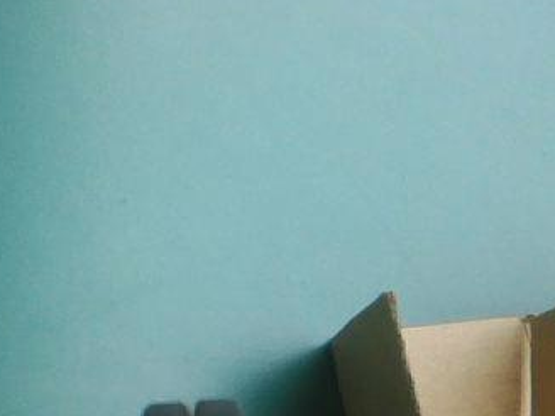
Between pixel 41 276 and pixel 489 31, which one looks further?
pixel 489 31

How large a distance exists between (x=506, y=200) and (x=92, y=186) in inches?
8.20

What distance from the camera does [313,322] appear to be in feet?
1.22

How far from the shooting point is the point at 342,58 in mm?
436

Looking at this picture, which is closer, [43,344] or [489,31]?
[43,344]

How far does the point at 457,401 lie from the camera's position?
1.236 feet

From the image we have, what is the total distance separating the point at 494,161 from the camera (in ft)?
1.45

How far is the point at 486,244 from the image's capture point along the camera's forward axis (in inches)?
16.56

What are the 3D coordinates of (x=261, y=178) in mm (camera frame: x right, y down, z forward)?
(-8, -14, 391)

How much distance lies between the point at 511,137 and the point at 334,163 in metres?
0.10

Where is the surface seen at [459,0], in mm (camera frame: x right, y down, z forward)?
(98, -113, 479)

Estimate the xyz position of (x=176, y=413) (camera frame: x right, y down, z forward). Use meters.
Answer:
(-0.013, 0.027, 0.110)

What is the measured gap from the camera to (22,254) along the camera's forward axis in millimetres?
336

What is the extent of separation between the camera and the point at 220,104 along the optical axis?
399mm

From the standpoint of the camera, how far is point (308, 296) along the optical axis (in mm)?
375

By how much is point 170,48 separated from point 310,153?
0.08 meters

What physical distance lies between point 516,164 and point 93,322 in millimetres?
235

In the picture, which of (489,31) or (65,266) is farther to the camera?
(489,31)

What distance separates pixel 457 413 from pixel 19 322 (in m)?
0.19

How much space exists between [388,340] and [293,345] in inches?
2.55

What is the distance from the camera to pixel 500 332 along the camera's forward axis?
0.40 metres
